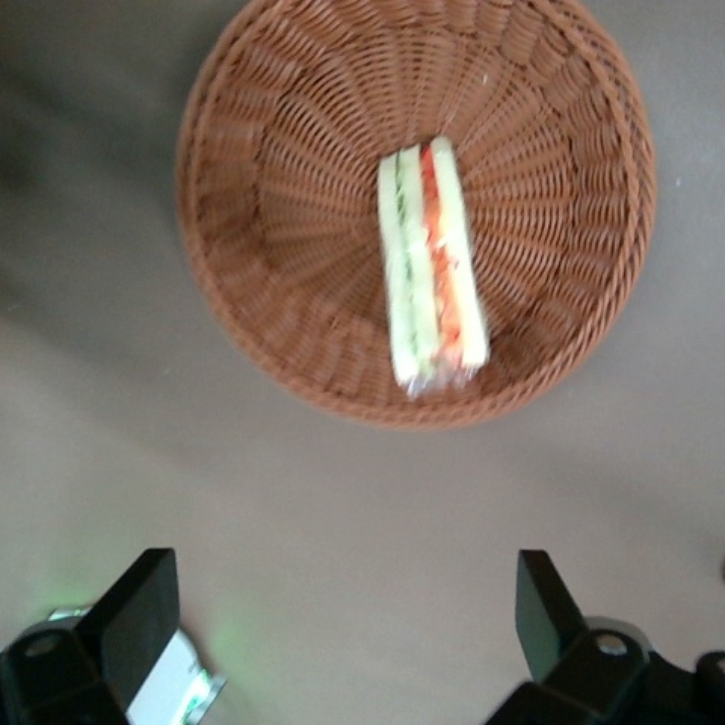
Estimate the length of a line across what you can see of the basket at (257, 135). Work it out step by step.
True size: about 29.4 cm
Edge pixels: (180, 213), (653, 213)
Size in pixels = 653 - 180 = 473 px
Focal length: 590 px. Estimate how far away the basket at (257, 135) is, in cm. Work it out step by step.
Distance = focal length * true size / size in pixels = 590 * 29.4 / 473 = 36.7 cm
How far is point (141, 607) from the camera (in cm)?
12.7
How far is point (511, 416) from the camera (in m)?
0.470
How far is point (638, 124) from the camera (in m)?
0.327
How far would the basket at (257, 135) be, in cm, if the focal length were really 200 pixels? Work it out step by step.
Distance = focal length * true size / size in pixels = 200 * 29.4 / 473 = 12.4 cm
